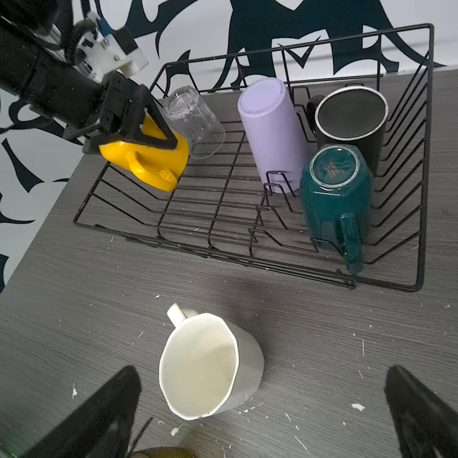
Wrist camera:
### Horizontally in the image, which side of the black dish rack at column 228, row 218 is the gripper on?
right

### Which 3D move takes the dark-green mug at column 337, row 175 to the black dish rack at column 228, row 218, stated as camera left/right, up/down and forward/back distances?
left: 132 millimetres / down: 29 millimetres / forward: 194 millimetres

### Where the black dish rack at column 228, row 218 is the reference, is the yellow mug at column 156, row 166 right or left of it in the photo?
left

### so is the white mug at column 212, row 361 more than 200 millimetres from the fingertips in a straight line or what? Reply YES or NO.
YES

### The yellow mug at column 156, row 166 is the target. Does the dark-green mug at column 337, row 175 need to go farther from the camera or closer to it to reach it? Answer with one word.
farther

### Moving the white mug at column 212, row 361 toward the yellow mug at column 156, row 166: up or down, as seen in the picture?
up

